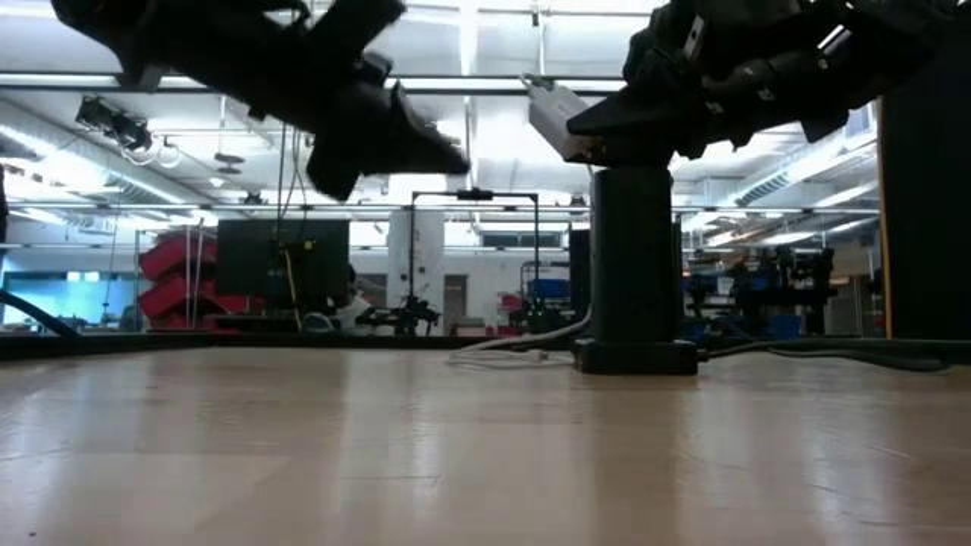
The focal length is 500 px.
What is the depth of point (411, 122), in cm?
32.9
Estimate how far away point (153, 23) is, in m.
0.28
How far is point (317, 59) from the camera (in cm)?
29.9
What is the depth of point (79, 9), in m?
0.30
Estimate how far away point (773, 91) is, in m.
0.36
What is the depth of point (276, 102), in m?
0.31
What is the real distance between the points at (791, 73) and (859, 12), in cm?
5.8
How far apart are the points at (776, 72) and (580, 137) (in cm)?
15.2
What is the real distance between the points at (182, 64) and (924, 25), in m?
0.50
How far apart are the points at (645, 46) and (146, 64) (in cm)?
34.6
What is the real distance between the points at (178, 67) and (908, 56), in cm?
49.0
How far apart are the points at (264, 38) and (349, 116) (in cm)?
9.3
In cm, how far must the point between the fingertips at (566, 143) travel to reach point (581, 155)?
1.5
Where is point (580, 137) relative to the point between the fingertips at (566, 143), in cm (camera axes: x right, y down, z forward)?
0.8, -0.1, -1.4
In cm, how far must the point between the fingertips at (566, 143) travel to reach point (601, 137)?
2.7
